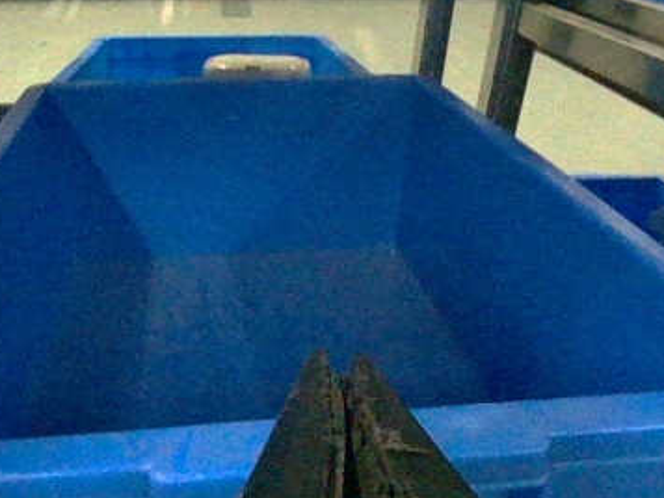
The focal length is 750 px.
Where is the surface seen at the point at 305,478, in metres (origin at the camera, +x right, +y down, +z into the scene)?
(-0.003, 0.023, 0.075)

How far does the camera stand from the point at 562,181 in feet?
1.398

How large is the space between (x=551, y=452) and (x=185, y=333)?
399 mm

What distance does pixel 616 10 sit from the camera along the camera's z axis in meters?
0.879

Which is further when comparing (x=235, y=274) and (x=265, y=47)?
(x=265, y=47)

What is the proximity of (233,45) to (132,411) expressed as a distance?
0.694 metres

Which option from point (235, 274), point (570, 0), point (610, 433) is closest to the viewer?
point (610, 433)

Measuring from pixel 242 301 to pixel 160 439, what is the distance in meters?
0.417

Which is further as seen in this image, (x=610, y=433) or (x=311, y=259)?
(x=311, y=259)

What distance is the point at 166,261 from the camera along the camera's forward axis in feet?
2.237

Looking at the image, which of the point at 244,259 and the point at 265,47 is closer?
the point at 244,259

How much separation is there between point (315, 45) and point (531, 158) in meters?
0.645

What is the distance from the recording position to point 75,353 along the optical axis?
0.552 meters

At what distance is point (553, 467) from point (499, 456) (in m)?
0.022

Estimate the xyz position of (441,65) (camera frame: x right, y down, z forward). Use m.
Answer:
(0.159, -0.269, 1.081)

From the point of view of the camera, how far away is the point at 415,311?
24.86 inches

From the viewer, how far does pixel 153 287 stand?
64.3 centimetres

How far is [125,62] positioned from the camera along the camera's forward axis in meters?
1.015

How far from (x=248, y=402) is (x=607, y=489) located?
0.986 ft

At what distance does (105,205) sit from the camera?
2.150 ft

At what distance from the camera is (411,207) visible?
68.3cm

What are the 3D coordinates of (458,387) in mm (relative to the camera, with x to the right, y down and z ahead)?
(88, 97, 537)

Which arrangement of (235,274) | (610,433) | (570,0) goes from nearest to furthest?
(610,433) < (235,274) < (570,0)
